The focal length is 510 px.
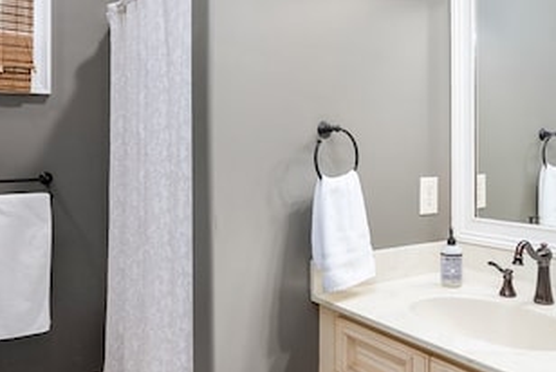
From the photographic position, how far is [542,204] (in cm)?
153

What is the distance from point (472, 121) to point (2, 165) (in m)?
2.10

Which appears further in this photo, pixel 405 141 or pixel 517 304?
pixel 405 141

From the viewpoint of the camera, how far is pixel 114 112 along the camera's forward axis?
2.34 meters

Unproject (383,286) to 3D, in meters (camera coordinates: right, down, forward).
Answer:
(0.33, 0.31, 1.58)

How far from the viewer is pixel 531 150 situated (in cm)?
156

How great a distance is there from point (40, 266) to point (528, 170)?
213cm

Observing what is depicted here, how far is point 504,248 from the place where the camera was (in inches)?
63.4

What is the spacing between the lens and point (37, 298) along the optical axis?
2500 millimetres

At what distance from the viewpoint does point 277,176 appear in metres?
1.45

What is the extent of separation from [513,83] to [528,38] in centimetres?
15

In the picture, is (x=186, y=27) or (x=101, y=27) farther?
(x=101, y=27)

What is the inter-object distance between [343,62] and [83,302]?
1.96 m

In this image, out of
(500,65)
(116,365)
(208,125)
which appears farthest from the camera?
(116,365)

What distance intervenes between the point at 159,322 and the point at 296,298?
2.10 feet

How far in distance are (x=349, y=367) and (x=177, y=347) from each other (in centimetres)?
63

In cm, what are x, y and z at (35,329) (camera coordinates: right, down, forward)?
(-110, 65, 251)

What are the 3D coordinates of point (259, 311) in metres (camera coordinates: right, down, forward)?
(-0.05, 0.34, 1.45)

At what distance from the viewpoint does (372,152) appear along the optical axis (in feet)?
5.25

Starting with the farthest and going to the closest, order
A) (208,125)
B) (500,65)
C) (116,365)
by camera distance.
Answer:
1. (116,365)
2. (500,65)
3. (208,125)

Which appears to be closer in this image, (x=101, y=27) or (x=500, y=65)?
(x=500, y=65)

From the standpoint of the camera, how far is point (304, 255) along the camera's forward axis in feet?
4.92

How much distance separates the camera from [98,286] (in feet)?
9.13
